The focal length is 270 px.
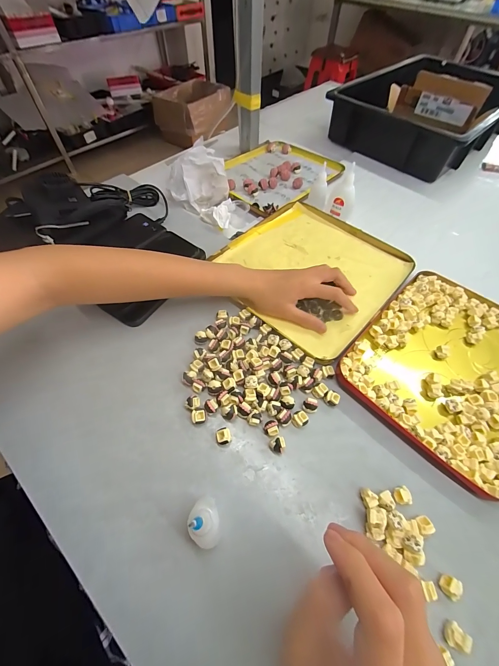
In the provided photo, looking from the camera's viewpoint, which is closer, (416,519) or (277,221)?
(416,519)

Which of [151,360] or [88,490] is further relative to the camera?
[151,360]

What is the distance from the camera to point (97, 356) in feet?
1.144

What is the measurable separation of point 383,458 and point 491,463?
0.105 meters

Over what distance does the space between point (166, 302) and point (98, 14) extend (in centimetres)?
261.1

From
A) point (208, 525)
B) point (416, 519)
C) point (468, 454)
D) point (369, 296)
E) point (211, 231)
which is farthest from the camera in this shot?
point (211, 231)

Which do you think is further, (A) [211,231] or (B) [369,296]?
(A) [211,231]

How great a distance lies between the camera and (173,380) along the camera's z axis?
330 millimetres

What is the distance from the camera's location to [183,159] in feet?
1.606

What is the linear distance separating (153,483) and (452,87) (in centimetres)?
93.8

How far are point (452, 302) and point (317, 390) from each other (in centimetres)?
25.3

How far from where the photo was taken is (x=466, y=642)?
206 millimetres

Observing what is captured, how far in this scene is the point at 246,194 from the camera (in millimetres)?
541

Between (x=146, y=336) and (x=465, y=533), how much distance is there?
15.66 inches

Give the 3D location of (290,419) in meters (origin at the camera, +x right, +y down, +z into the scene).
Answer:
(0.044, 0.094, 0.298)

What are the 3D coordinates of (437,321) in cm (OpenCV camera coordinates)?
(25.9, -1.6, 37.8)

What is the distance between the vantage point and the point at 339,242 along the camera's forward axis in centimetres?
45.7

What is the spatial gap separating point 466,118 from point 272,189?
41.6 cm

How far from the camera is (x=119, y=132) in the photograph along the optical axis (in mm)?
2194

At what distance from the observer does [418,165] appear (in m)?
0.587

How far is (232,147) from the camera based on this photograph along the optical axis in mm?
671

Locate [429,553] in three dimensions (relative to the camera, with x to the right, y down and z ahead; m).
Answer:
(0.160, 0.195, 0.243)

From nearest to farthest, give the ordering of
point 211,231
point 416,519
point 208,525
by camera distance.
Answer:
point 208,525, point 416,519, point 211,231
